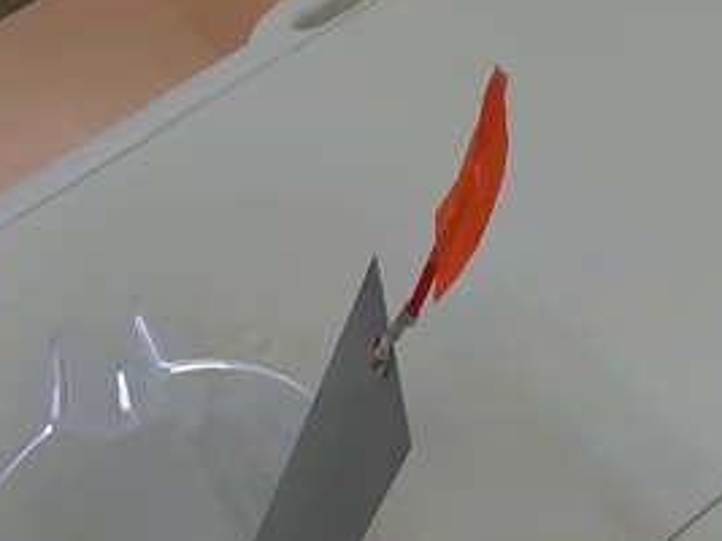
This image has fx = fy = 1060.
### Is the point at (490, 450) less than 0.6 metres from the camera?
Yep.

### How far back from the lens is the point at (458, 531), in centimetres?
Approximately 30.8 centimetres.

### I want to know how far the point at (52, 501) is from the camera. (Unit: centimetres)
Approximately 26.3 centimetres.

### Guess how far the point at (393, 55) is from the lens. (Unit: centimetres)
Approximately 42.2 centimetres.

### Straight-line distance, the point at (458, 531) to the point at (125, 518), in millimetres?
Approximately 93 millimetres.

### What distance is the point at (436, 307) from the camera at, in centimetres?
Approximately 35.4 centimetres.

